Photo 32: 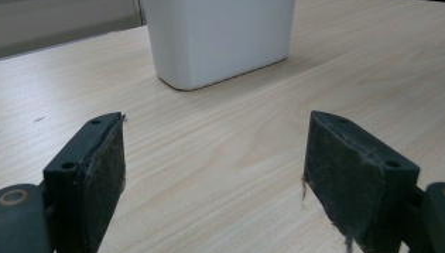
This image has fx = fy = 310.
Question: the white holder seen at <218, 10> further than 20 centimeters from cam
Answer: yes

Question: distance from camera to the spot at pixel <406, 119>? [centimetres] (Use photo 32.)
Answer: 24.0 centimeters

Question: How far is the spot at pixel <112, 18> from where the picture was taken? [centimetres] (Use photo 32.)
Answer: 146.3 centimeters

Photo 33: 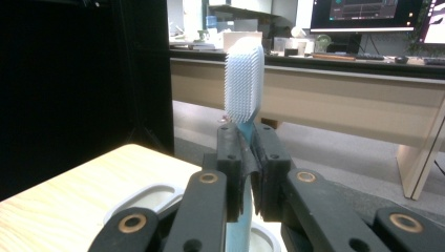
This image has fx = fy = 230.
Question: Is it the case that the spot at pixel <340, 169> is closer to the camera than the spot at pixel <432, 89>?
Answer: no

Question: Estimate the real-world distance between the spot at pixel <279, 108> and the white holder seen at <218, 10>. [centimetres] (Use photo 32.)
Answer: 9.5 centimeters

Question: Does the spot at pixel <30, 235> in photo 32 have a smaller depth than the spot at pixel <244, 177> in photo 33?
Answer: yes

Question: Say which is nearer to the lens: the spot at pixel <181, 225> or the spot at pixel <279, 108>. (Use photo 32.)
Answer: the spot at pixel <181, 225>

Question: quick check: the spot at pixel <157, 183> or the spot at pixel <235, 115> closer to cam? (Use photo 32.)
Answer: the spot at pixel <157, 183>

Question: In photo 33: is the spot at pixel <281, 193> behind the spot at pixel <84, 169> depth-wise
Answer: no

